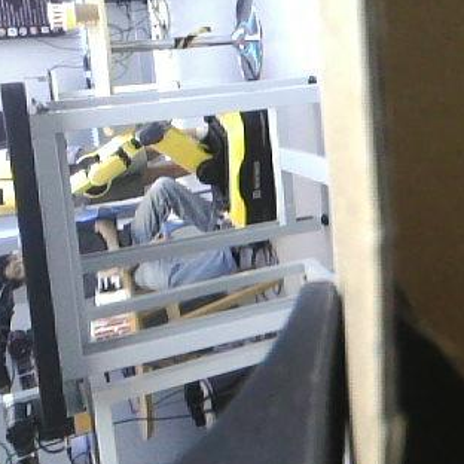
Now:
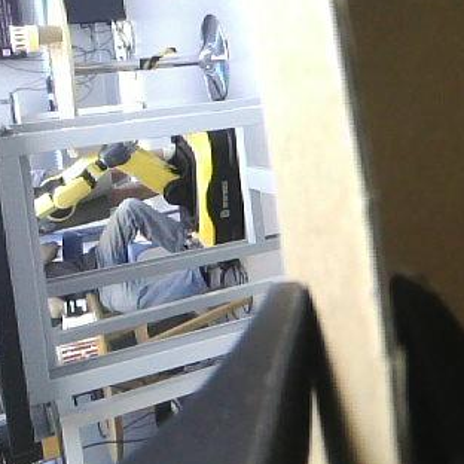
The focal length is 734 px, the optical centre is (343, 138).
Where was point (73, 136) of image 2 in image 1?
[109, 114]
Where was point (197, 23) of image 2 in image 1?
[231, 1]
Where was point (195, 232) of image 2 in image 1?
[227, 212]
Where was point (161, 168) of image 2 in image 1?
[194, 148]
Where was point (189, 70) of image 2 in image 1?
[223, 50]
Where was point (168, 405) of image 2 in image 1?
[198, 384]
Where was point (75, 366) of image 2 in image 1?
[107, 343]
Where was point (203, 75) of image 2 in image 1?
[236, 54]
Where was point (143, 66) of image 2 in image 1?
[178, 45]
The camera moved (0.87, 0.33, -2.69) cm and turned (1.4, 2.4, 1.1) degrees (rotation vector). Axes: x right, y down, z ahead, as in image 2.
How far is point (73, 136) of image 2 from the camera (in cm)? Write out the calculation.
Same point in image 1: (109, 114)
Lens distortion: small
Corrected for the turn = (109, 114) rotated by (-1.4, -2.4, -1.1) degrees = (75, 137)
Disparity in x = 75 − 73 = 2 px, too small to triangulate
Depth ≈ 173.5 cm
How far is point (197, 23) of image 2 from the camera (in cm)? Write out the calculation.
Same point in image 1: (231, 1)
Lens distortion: small
Corrected for the turn = (231, 1) rotated by (-1.4, -2.4, -1.1) degrees = (197, 21)
Disparity in y = 21 − 23 = -2 px, too small to triangulate
Depth ≈ 383.2 cm
